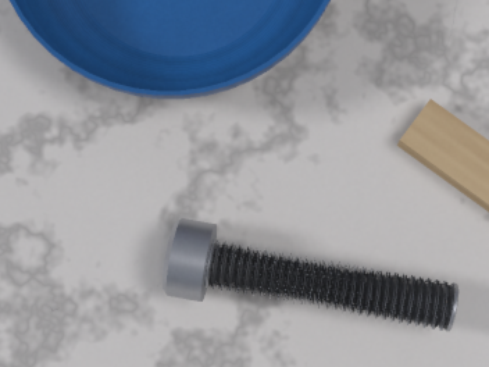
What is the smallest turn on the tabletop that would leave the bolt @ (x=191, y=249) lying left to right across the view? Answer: 11 deg
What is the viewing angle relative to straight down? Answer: 10 deg
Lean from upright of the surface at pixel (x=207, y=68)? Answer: 56 deg
